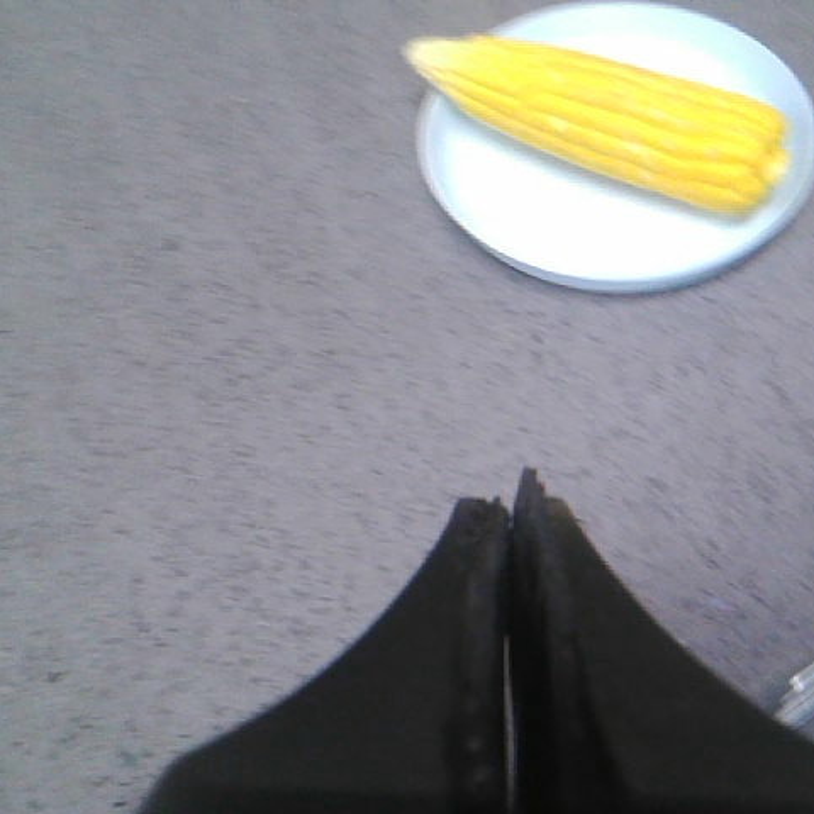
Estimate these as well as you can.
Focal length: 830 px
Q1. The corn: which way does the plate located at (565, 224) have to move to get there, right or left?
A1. Right

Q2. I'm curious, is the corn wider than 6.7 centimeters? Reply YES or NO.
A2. NO

